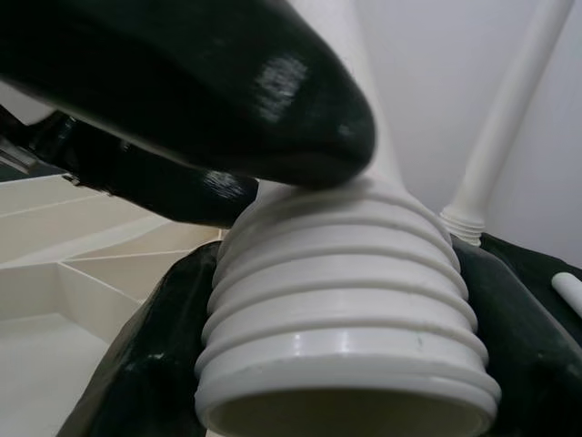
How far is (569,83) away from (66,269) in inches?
18.45

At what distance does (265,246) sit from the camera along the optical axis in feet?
0.203

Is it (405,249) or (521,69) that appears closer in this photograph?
(405,249)

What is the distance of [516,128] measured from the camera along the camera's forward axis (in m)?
0.395

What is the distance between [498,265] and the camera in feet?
0.229

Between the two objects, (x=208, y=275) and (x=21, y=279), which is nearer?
(x=208, y=275)

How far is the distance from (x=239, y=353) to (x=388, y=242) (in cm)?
2.8

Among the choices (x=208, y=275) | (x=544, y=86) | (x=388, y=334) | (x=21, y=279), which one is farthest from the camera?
(x=544, y=86)

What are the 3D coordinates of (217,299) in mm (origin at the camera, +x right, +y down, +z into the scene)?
(-13, 15, 64)

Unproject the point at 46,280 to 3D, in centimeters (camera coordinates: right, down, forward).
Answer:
(-13.0, 3.5, 19.4)

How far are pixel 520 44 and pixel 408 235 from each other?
428mm

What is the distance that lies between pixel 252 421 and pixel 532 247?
447 millimetres

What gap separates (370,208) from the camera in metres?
0.061

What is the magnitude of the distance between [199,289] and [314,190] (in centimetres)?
2.8

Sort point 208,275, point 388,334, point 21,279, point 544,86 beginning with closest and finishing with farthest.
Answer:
point 388,334 → point 208,275 → point 21,279 → point 544,86

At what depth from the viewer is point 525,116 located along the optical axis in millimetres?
391

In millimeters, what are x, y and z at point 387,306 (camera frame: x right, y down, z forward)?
(14, 13, 53)

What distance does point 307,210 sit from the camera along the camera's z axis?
0.204 ft

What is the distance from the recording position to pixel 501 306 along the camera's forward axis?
62mm

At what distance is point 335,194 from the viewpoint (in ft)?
0.206

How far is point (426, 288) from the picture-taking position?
0.056 metres

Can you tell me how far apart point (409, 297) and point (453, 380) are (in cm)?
1.2

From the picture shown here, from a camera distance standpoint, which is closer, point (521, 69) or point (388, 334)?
point (388, 334)
